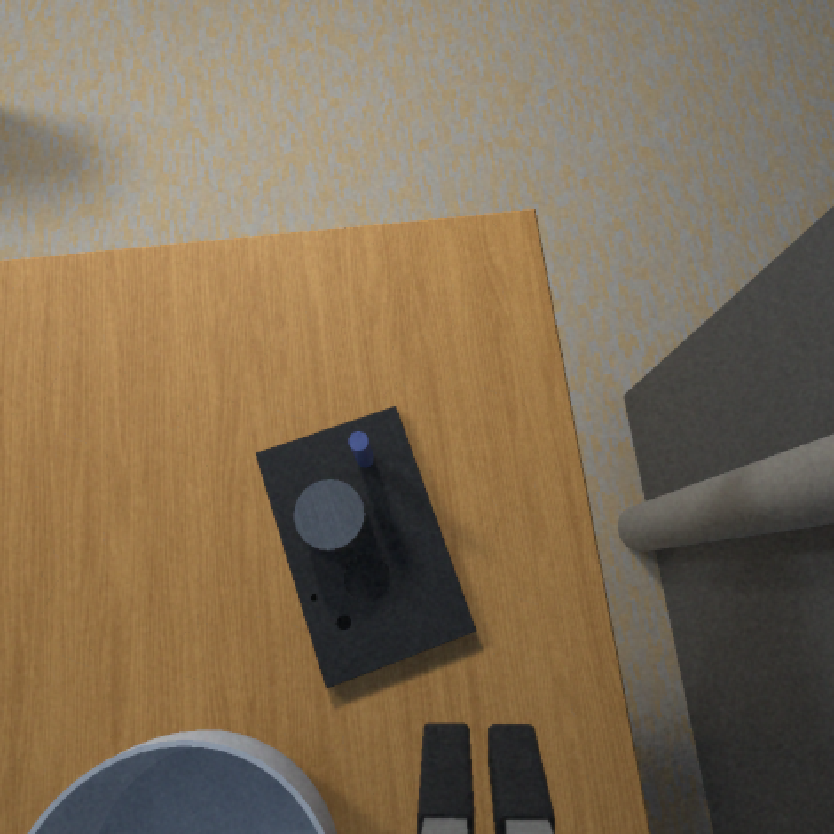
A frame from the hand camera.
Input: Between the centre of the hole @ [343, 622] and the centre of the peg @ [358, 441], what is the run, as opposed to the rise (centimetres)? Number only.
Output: 12.4
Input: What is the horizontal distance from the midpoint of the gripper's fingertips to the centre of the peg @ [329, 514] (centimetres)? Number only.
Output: 11.0
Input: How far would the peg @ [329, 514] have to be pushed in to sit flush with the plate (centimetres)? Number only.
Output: 3.8
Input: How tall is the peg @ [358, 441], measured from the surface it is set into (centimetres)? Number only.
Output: 6.4
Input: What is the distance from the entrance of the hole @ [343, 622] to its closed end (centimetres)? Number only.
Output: 0.9
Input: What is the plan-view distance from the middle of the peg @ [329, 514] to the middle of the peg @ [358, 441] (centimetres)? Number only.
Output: 5.2
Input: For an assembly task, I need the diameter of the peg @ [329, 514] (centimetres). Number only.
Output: 5.0
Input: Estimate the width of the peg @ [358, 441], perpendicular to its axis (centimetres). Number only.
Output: 1.4
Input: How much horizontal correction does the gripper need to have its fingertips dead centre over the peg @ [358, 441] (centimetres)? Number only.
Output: 13.9
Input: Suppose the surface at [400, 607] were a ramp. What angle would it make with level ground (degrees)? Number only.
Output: 0
